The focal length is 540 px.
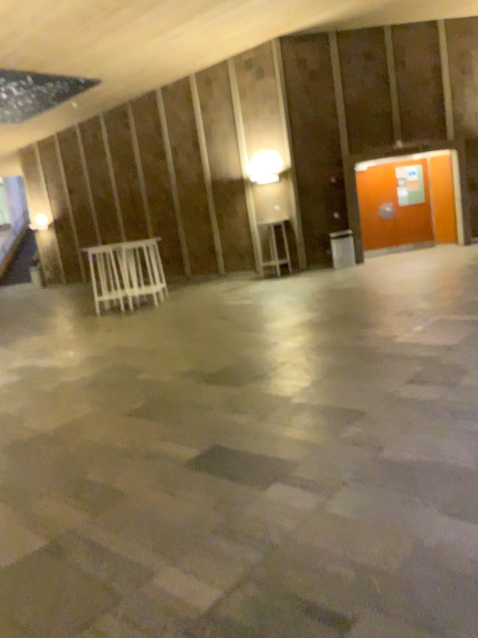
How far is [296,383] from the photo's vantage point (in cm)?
401

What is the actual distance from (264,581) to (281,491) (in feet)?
2.08

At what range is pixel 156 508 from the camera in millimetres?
2471

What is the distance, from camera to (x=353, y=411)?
10.8 ft

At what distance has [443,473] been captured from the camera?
2.41 metres

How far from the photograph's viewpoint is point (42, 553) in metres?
2.24

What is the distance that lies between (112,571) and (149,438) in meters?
1.30

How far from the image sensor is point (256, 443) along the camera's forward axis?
3.02 meters

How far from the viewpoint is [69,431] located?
3.68m

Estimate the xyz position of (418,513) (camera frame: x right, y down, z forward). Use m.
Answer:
(0.71, 0.80, 2.12)

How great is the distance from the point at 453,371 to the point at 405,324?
1319 mm

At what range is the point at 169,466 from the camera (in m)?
2.90

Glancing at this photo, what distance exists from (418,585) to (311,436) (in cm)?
133

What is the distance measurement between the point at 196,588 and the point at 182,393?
231cm

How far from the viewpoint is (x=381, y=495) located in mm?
2281

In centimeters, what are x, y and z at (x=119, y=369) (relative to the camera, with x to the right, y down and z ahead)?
(-109, 52, 493)

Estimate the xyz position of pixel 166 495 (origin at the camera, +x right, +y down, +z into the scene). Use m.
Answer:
(-0.34, 0.89, 2.58)

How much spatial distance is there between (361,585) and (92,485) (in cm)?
159
